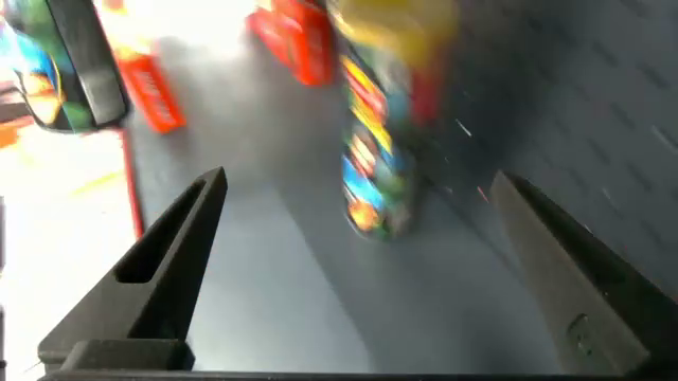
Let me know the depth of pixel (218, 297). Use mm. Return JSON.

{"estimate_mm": 292}

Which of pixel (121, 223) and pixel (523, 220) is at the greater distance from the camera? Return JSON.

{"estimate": "pixel (121, 223)"}

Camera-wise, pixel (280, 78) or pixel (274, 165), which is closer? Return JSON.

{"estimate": "pixel (274, 165)"}

